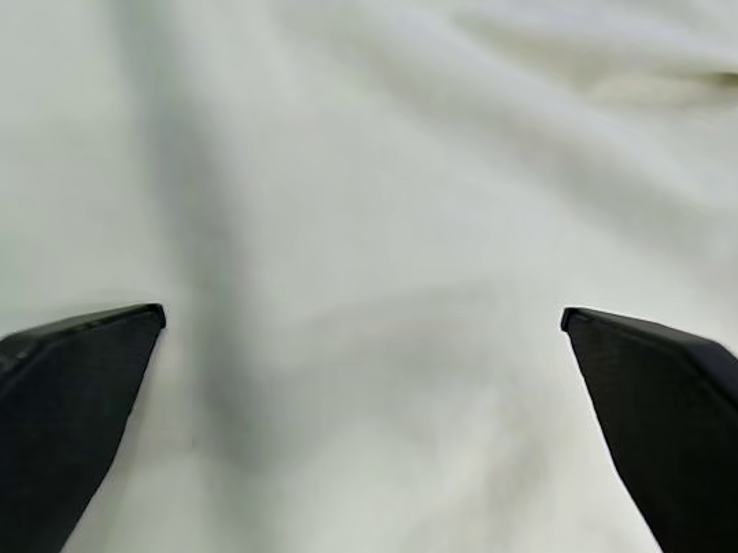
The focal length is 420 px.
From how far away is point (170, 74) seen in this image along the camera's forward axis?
0.12 m

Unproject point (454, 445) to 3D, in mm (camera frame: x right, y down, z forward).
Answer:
(24, 47, 114)

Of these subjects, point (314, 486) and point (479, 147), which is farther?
point (479, 147)

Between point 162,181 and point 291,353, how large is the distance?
5.7cm

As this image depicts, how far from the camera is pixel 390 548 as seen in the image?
10.3 centimetres

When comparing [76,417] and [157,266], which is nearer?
[76,417]

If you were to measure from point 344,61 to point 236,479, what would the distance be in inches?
4.81

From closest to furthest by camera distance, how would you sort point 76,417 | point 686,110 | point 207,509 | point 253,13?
point 76,417 < point 207,509 < point 253,13 < point 686,110

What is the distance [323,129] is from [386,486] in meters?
0.10

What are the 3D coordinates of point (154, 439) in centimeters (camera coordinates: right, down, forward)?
(-5.0, 3.8, 9.6)

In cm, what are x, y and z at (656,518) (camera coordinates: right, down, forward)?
(4.8, 4.0, 6.8)

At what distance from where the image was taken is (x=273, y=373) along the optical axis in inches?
4.14

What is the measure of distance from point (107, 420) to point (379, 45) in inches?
4.92

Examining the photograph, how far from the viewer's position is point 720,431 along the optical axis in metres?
0.06

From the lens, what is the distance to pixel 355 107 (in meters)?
0.13

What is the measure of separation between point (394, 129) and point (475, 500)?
0.11 meters

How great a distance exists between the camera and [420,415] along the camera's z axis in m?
0.11

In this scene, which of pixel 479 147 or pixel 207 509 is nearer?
pixel 207 509

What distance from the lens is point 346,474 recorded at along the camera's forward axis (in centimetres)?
10.5

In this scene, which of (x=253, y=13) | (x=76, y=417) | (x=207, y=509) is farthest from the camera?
(x=253, y=13)

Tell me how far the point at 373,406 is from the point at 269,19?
11.7cm

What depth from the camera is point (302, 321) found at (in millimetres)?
109

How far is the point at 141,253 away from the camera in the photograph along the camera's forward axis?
107 millimetres
